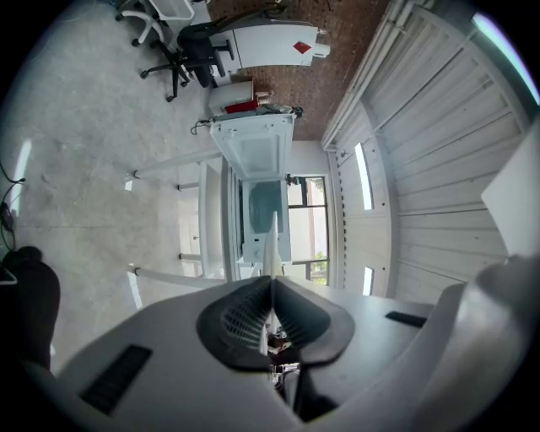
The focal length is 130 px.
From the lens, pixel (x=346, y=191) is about 279 centimeters away.
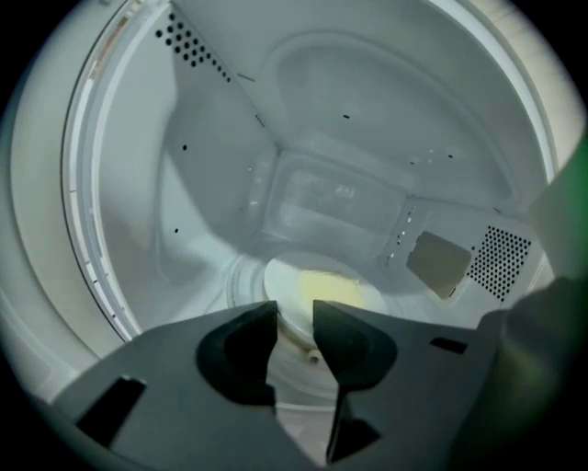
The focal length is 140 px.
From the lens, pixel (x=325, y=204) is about 26 centimeters away.
